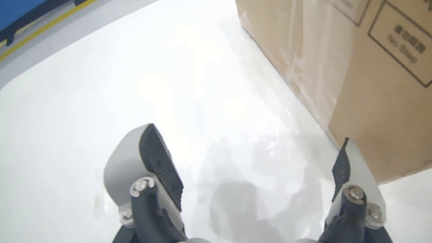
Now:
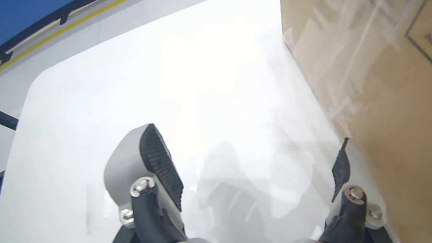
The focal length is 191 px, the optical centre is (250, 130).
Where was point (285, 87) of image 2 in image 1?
[248, 63]
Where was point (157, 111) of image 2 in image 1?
[134, 101]
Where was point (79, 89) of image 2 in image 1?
[49, 94]
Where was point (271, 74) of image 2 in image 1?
[235, 55]
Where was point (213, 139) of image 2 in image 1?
[191, 115]
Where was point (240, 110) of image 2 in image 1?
[212, 87]
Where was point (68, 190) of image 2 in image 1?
[55, 187]
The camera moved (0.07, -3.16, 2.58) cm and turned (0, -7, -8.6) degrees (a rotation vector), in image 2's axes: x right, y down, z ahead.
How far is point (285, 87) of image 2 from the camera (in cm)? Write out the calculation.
Same point in image 1: (248, 63)
Lens distortion: small
Corrected for the turn = (248, 63) rotated by (0, 7, 8.6) degrees = (282, 65)
Shift in y = 65 - 87 = -22 px
Pixels from centre = 65 - 130 = -65 px
Depth = (focal length * move down - pixels from centre * move ahead) / shift = (191 * (-3.16) - (-65) * 2.58) / (-22) = (-603.56 - (-167.7)) / (-22) = -435.86 / (-22) = 19.8 cm
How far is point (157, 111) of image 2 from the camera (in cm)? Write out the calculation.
Same point in image 1: (134, 101)
Lens distortion: small
Corrected for the turn = (134, 101) rotated by (0, 7, 8.6) degrees = (169, 88)
Shift in y = 88 - 111 = -23 px
Pixels from centre = 88 - 130 = -42 px
Depth = (focal length * move down - pixels from centre * move ahead) / shift = (191 * (-3.16) - (-42) * 2.58) / (-23) = (-603.56 - (-108.36)) / (-23) = -495.2 / (-23) = 21.5 cm
